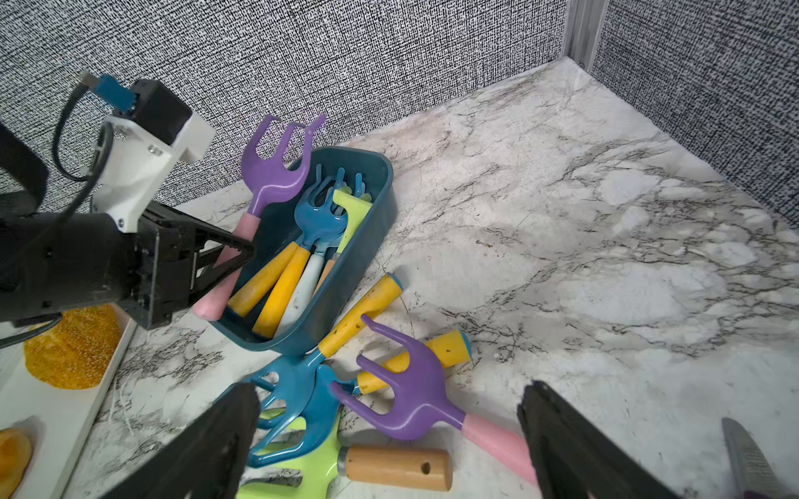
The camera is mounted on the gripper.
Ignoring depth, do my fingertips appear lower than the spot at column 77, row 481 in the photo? No.
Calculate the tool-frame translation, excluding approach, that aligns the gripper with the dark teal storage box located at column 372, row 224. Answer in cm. left 2.1 / down 3.5
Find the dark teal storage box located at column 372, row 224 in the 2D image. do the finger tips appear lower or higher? Lower.
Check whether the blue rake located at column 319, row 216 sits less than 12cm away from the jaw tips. No.
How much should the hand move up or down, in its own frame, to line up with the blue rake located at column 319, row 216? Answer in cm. down 4.3
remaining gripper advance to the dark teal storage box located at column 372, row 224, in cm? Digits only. 22.5
